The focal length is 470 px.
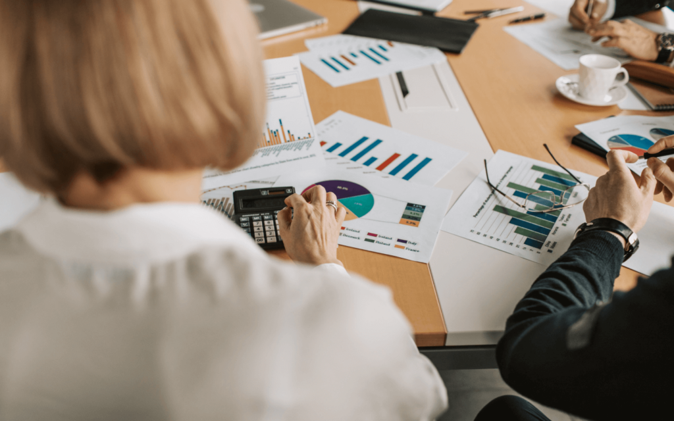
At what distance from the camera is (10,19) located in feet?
1.15

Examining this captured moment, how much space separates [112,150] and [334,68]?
3.70ft

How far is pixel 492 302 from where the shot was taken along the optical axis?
74cm

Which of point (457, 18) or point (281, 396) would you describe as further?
point (457, 18)

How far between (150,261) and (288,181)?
0.60 m

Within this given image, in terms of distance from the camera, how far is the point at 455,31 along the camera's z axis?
1609 millimetres

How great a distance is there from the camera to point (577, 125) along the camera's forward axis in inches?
45.5

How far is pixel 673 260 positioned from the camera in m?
0.51

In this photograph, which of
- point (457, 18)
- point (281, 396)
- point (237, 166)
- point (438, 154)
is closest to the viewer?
point (281, 396)

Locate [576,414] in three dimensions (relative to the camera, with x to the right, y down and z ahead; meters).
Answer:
(0.30, 0.25, 0.59)

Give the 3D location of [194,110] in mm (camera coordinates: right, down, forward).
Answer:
(-114, -80, 377)

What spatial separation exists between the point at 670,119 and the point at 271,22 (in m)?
1.21

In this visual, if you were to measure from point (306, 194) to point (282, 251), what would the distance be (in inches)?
4.4

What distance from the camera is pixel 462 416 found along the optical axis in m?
1.21

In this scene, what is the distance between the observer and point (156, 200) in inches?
17.0

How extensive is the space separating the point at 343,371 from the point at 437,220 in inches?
21.3

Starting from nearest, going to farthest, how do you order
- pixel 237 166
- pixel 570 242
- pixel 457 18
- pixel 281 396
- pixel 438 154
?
pixel 281 396 → pixel 237 166 → pixel 570 242 → pixel 438 154 → pixel 457 18

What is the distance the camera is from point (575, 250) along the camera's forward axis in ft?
2.46

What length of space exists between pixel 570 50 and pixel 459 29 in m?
0.37

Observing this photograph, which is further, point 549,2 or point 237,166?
point 549,2

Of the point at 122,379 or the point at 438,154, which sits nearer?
the point at 122,379

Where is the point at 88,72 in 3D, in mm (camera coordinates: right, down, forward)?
(-183, -101, 347)

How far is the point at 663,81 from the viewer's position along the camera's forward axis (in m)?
1.30
